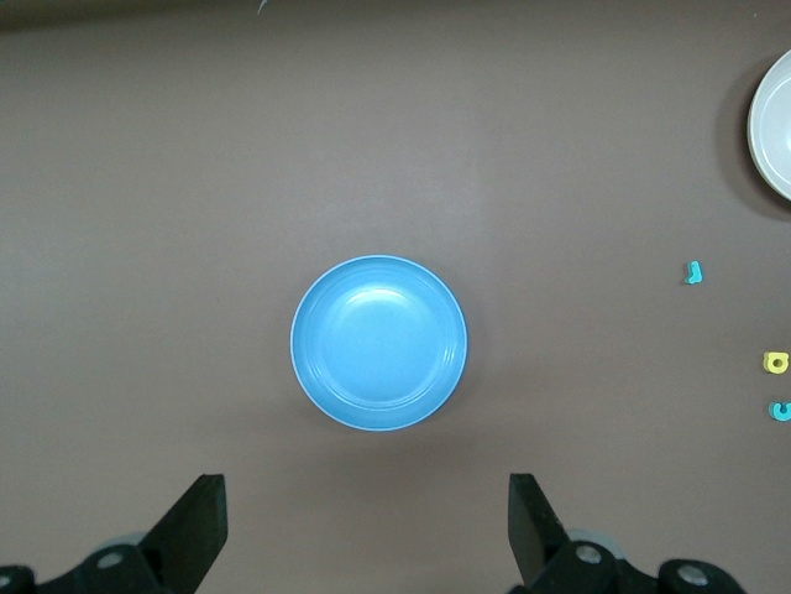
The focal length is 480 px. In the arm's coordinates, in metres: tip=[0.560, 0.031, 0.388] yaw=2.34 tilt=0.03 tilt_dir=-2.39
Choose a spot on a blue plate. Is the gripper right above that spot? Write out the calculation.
Blue plate: pixel (378, 344)
Going straight down, the gripper lands at: (391, 335)
Error right in the picture ≈ -0.014 m
Error up in the picture ≈ -0.010 m
Picture right, in the arm's axes = (cos(yaw), sin(yaw)) = (cos(2.34), sin(2.34)) = (-0.696, 0.718)
Picture up, in the arm's axes = (-sin(yaw), cos(yaw)) = (-0.718, -0.696)
Move = error right * picture right + error up * picture up = -0.014 * (-0.696, 0.718) + (-0.010) * (-0.718, -0.696) = (0.017, -0.003) m
New position = tip + move = (0.560, 0.031) + (0.017, -0.003) = (0.577, 0.028) m
Length of the move = sqrt(0.017^2 + (-0.003)^2) = 0.017 m
Lined up (within 0.02 m)? 0.017 < 0.02, so yes
